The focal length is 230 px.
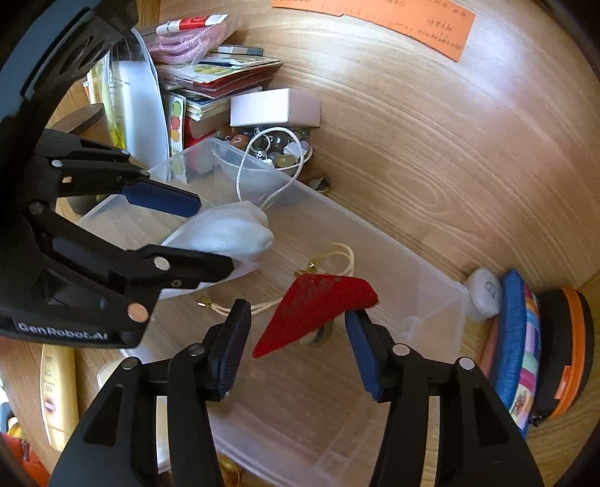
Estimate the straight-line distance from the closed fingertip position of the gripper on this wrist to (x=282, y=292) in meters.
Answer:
0.069

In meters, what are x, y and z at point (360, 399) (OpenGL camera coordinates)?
(0.052, -0.121, -0.153)

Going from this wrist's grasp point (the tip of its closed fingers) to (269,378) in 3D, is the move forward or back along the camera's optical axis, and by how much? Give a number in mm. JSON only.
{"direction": "forward", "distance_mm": 25}

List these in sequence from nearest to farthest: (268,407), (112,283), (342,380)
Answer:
(112,283) → (268,407) → (342,380)

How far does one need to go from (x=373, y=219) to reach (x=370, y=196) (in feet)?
0.096

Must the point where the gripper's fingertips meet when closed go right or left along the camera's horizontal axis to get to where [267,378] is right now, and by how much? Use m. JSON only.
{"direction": "left", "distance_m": 0.022}

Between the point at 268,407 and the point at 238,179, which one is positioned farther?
the point at 238,179

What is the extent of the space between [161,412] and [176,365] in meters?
0.114

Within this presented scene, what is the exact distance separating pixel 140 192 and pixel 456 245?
1.055 feet

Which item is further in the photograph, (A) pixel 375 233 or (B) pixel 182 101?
(B) pixel 182 101

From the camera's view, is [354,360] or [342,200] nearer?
[354,360]

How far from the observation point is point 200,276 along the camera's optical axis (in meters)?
0.107

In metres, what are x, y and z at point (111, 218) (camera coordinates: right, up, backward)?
(-0.214, 0.036, -0.205)

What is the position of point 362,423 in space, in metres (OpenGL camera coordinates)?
(0.053, -0.139, -0.140)

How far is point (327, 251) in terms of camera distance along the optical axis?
0.192 m

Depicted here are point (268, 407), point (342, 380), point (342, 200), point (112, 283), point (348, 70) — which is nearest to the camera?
point (112, 283)

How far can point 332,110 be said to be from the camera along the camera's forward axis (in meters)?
0.225

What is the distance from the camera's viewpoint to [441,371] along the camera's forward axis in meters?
0.067

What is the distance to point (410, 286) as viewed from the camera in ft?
0.535

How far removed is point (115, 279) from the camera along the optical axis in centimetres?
7.0

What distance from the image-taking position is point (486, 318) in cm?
20.5

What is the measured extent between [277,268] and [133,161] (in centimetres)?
28.2

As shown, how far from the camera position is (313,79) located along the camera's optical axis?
0.208 meters

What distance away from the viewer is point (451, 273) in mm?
249

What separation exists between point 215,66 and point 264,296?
0.231 m

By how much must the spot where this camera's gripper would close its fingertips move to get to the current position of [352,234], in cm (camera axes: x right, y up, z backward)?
(4.0, 4.7, -3.6)

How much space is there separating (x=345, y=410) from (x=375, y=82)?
11.74 inches
